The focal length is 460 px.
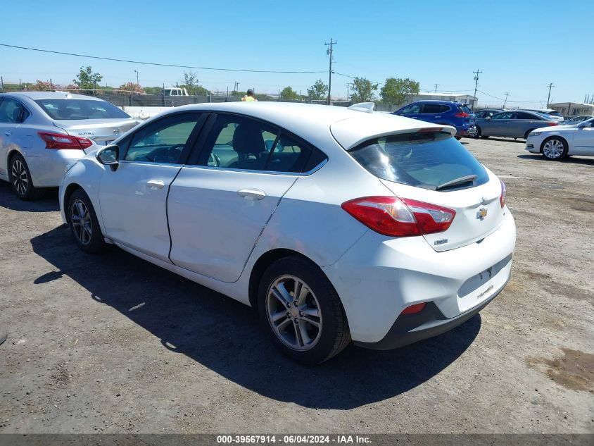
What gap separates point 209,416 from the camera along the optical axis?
2.62 m

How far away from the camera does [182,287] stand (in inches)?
170

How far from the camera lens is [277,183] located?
3082 millimetres

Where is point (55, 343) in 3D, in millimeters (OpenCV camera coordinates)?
(-1729, 861, 3326)

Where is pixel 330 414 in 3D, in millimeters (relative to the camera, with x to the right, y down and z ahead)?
(191, 1092, 2650)

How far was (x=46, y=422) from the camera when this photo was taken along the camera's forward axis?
255 centimetres

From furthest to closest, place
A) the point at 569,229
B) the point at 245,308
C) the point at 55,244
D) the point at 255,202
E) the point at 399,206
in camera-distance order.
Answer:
the point at 569,229
the point at 55,244
the point at 245,308
the point at 255,202
the point at 399,206

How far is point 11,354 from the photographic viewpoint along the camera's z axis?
319 cm

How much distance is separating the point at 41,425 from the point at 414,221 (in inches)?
92.0

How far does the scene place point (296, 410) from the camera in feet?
8.80

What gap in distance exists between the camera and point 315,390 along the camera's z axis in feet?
9.39

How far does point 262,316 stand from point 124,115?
589cm

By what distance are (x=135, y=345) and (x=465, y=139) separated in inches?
890

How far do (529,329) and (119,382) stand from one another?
3038 millimetres

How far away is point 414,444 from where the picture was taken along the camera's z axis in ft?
7.99

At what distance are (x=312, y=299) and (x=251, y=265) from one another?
51cm

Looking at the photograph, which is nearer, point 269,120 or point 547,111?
point 269,120

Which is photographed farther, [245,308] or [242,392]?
[245,308]

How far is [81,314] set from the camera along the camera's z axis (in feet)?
12.3

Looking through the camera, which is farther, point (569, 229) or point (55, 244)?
point (569, 229)

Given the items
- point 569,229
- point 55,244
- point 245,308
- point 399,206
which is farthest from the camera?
point 569,229

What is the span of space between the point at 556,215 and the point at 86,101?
25.6 feet

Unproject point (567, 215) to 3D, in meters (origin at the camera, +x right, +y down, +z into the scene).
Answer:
(4.26, -0.12, 7.31)
